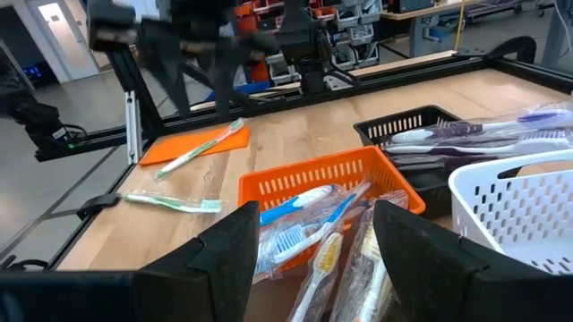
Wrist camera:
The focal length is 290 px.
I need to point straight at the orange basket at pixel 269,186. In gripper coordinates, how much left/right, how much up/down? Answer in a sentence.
The sideways and vertical offset from the gripper's axis to the orange basket at pixel 269,186 is 1.2in to the left and 3.2in down.
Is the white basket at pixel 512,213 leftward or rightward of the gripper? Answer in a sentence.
In the photo, the white basket at pixel 512,213 is found to the right of the gripper.
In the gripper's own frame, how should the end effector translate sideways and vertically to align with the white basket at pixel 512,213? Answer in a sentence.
Aligning the claw with the white basket at pixel 512,213 in gripper coordinates takes 6.5in to the right and 2.3in down.
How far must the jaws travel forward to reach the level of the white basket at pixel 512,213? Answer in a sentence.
To be level with the white basket at pixel 512,213, the gripper must still advance 3.9in.
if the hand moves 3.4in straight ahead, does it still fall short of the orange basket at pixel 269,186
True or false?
true
